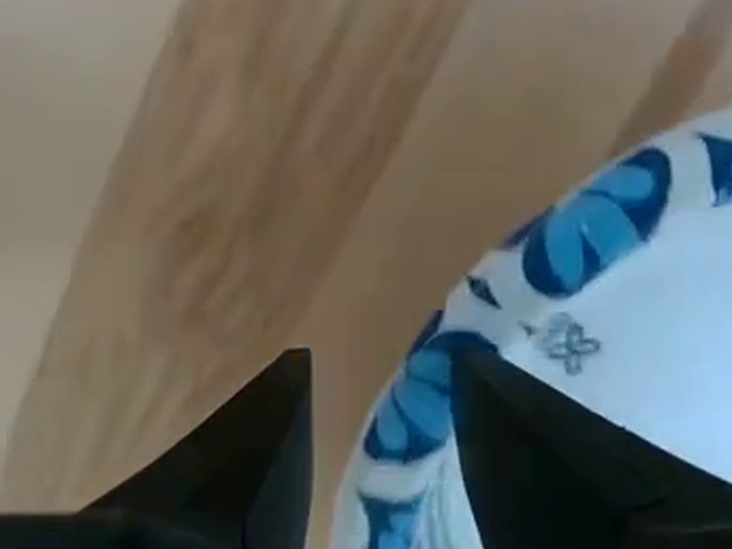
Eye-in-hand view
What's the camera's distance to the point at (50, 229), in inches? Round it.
5in
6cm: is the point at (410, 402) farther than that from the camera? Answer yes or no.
Yes
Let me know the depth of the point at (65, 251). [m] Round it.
0.12m
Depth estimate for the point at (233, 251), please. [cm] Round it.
13cm
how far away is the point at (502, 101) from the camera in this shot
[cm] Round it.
14cm
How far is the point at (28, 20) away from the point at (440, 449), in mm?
95mm
